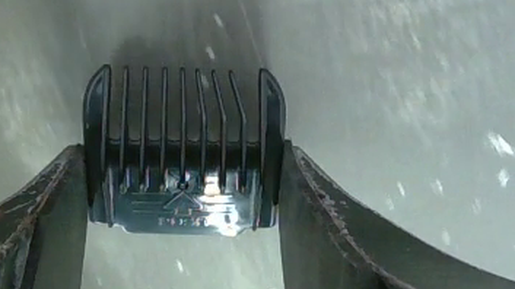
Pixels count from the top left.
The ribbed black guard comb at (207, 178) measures 4.8 cm across.
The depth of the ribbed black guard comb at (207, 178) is 13.9 cm.
